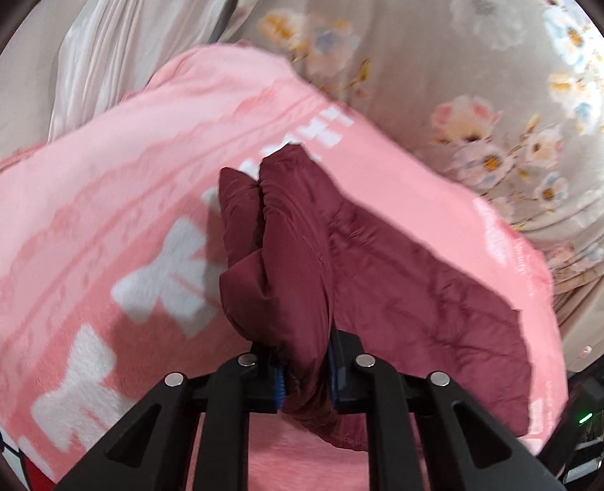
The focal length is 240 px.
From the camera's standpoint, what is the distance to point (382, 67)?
0.484m

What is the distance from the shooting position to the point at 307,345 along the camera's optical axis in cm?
8.3

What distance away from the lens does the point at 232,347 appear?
0.588 ft

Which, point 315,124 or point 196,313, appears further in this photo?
point 315,124

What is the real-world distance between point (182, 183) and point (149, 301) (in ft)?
0.506

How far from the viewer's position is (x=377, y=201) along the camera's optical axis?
0.418 meters

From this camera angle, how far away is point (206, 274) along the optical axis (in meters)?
0.210

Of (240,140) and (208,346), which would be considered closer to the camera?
(208,346)

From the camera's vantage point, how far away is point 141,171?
0.252 m

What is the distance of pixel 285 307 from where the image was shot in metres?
0.086

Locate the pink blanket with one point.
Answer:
(89,214)

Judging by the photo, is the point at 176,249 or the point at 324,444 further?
the point at 176,249

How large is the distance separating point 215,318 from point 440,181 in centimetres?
70.5

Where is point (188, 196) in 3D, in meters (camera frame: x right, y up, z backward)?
(-0.131, 0.057, -0.257)

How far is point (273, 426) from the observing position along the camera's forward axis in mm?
156

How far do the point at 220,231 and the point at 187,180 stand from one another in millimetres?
90

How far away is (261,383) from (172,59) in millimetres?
660

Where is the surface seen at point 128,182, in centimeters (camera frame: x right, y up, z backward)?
(-21.3, 7.7, -23.6)
